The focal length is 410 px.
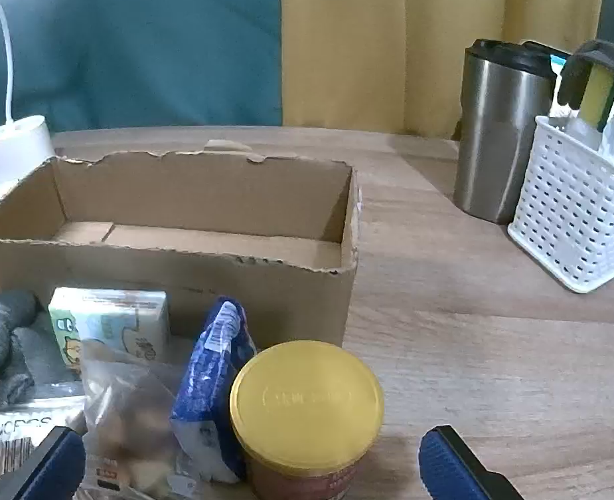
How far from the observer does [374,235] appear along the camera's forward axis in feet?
1.113

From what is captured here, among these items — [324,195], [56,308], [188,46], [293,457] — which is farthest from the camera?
[188,46]

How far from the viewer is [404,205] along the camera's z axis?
383 mm

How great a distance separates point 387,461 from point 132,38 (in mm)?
548

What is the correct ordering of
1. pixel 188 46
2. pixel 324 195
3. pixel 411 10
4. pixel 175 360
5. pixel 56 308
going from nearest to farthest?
pixel 56 308 → pixel 175 360 → pixel 324 195 → pixel 411 10 → pixel 188 46

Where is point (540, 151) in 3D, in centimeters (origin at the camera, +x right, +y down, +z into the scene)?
(19.3, -8.6, 29.2)

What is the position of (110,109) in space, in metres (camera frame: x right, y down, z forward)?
(-0.279, -0.217, 0.531)

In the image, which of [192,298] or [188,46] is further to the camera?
[188,46]

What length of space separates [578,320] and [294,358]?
247 mm

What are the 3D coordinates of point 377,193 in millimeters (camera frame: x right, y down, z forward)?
(70, -56, 400)

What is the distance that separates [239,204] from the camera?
30.6 centimetres

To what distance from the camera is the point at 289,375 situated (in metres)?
0.150

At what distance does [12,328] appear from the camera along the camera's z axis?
195mm

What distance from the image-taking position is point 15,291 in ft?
0.715

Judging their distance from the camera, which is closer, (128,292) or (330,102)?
(128,292)

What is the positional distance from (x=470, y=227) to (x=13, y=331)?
37.1cm

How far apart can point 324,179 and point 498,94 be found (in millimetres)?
173

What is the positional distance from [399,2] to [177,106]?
32.6 cm

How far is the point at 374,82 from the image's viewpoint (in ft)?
1.628

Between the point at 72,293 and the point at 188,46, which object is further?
the point at 188,46

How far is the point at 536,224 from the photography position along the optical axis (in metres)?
0.315

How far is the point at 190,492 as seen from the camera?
0.456ft

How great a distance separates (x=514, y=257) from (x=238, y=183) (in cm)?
23.9
